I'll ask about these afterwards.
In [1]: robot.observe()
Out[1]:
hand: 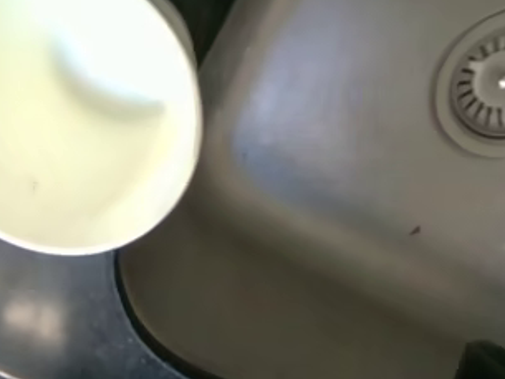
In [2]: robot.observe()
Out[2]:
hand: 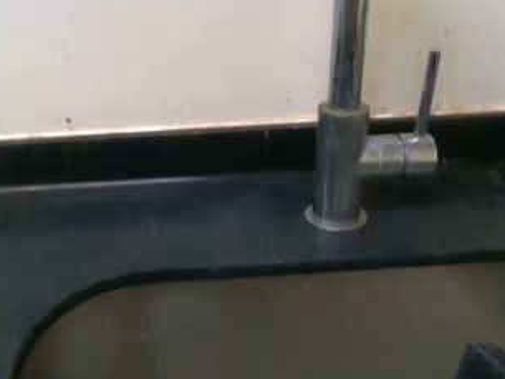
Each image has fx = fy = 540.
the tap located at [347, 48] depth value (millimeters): 379
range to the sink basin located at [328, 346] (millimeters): 420
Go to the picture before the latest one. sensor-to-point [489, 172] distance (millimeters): 305
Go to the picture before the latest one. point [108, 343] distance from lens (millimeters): 257
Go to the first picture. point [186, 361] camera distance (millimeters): 263
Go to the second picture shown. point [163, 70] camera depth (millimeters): 473
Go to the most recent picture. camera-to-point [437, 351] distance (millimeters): 434
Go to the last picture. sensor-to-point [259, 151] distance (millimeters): 505
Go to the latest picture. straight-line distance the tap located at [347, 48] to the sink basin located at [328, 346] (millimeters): 219
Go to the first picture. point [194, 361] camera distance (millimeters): 264
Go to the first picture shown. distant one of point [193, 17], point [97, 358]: point [97, 358]
